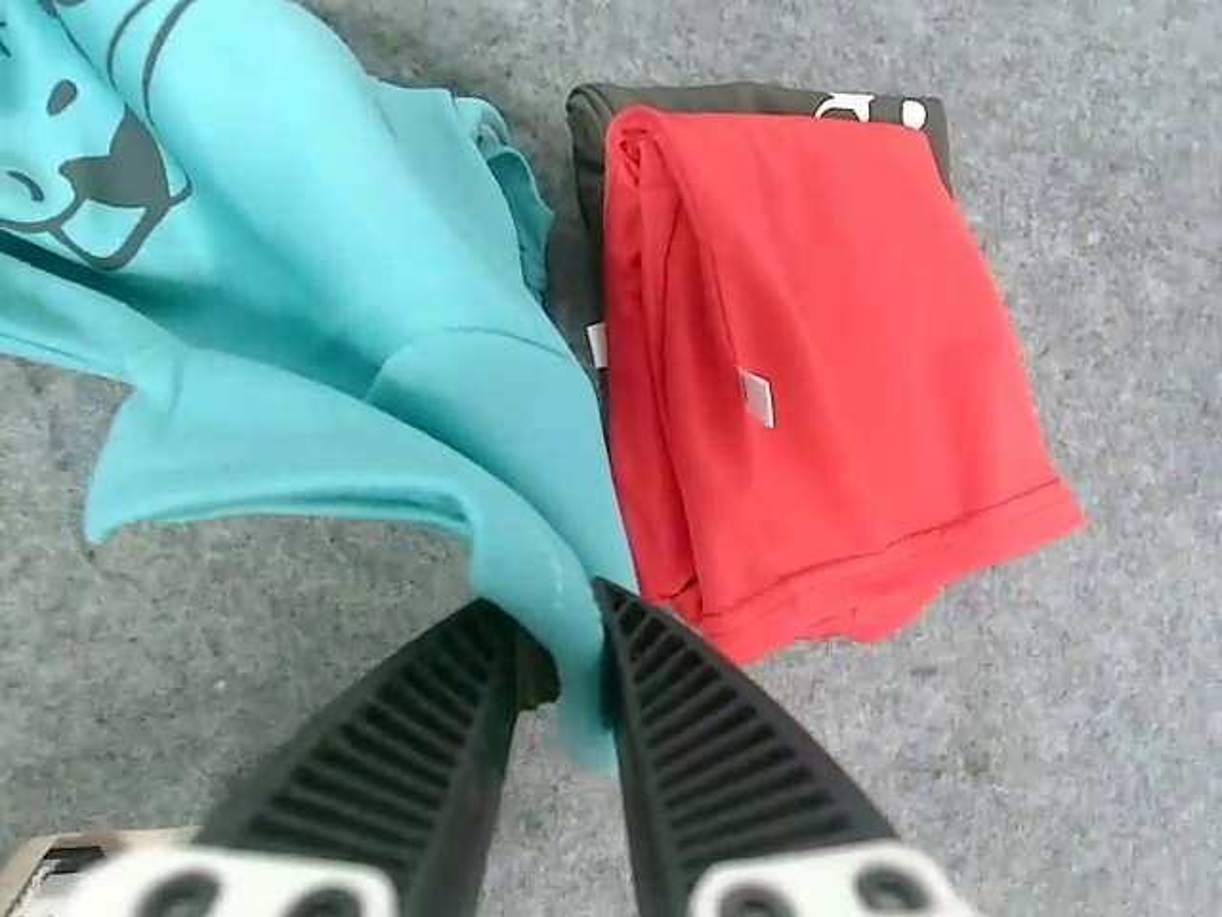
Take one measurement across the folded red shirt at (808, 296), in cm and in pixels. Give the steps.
Physical size ≈ 19.9 cm
Edge pixels: (767, 86), (877, 640)
Apparent size = √((877 - 767)² + (640 - 86)²) = 565 px
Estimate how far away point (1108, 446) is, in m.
0.369
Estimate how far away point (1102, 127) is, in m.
0.368
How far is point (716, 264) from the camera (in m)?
0.241
